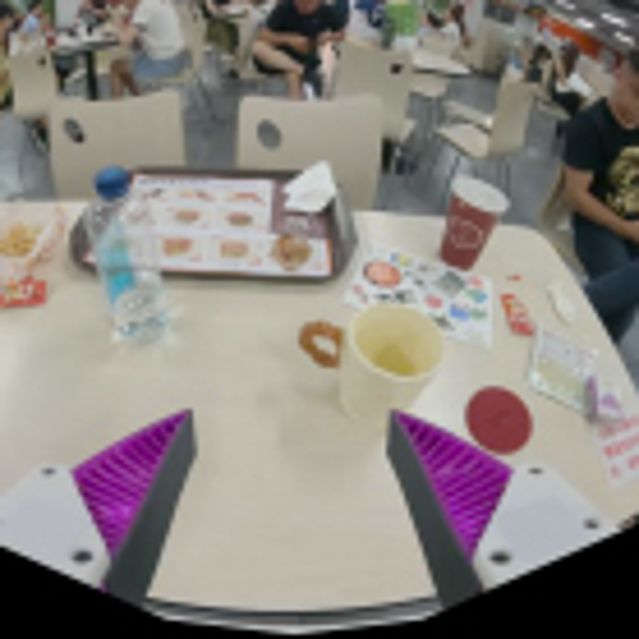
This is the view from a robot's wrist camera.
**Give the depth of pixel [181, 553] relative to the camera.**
Close to 294 mm.

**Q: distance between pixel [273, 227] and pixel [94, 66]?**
Around 2687 mm, point to point.

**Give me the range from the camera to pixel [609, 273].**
Roughly 968 mm.

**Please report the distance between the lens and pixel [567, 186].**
Its depth is about 1147 mm.

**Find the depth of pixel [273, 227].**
About 608 mm from the camera.

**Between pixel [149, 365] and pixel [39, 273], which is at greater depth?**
Pixel [39, 273] is farther.

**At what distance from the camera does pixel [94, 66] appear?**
The camera is 2102 mm from pixel [94, 66].

